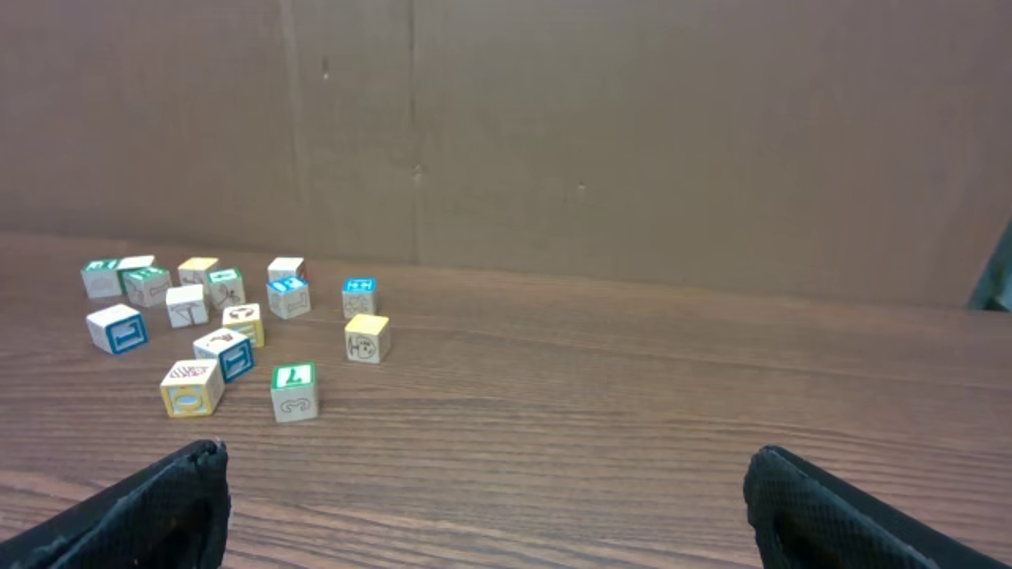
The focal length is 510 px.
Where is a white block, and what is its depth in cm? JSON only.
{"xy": [286, 290], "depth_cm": 50.2}
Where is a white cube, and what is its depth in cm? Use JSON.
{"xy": [184, 299], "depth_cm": 47.7}
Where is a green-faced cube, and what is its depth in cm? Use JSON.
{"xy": [293, 384], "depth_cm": 36.8}
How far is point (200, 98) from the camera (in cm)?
59.4
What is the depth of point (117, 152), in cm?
63.8
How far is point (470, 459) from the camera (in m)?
0.351
